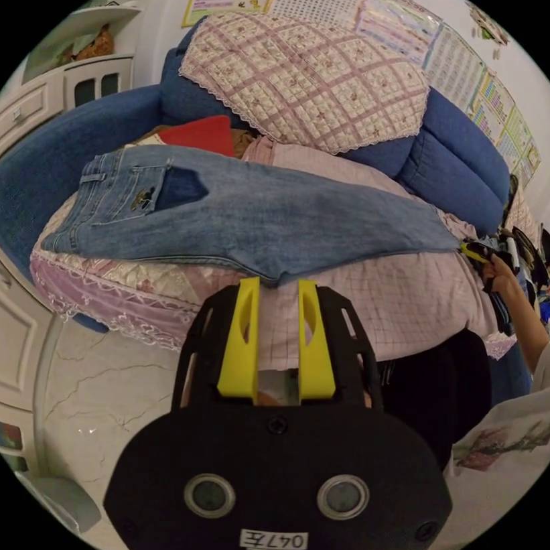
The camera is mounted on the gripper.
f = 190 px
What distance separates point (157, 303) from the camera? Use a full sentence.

Point (157, 303) lies at roughly 21.8 cm from the camera.

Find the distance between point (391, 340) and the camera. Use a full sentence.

In camera coordinates, point (391, 340) has a depth of 21.3 cm.

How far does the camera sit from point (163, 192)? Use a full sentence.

Point (163, 192) lies at roughly 26.1 cm from the camera.

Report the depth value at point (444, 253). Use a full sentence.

The distance between the lens and point (444, 253) is 43.1 cm.

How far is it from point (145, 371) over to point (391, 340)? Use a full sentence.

The vector from point (145, 371) to point (391, 340) has a length of 77.0 cm.

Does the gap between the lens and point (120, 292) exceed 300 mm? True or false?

false

